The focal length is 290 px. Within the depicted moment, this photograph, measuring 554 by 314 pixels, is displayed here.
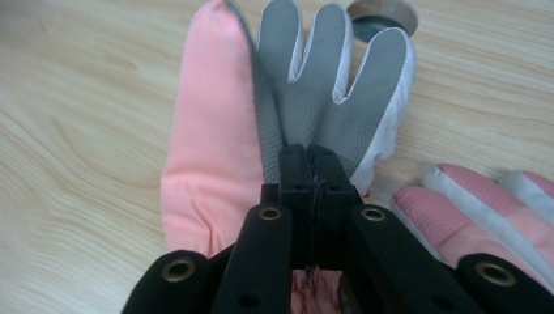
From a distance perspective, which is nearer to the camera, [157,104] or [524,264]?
[524,264]

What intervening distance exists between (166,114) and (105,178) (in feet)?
0.170

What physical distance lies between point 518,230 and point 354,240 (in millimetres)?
69

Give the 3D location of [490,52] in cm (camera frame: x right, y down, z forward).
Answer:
(13.4, -6.5, 17.7)

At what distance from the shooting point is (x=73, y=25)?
22.4 centimetres

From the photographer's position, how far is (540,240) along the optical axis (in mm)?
93

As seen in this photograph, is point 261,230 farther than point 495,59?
No

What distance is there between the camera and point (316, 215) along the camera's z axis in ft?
0.263

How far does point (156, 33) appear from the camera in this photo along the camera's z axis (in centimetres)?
21.1

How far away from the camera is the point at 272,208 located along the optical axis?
0.074 metres

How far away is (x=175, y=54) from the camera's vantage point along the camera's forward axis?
0.201m

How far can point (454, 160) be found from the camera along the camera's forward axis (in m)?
0.150

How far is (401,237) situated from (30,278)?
0.179 m

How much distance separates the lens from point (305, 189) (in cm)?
8.0

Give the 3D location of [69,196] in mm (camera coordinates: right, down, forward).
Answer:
(-118, 23, 161)

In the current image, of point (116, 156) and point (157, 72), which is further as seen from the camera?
point (157, 72)

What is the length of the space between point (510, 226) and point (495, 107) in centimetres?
9.4

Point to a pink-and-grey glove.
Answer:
(294, 92)
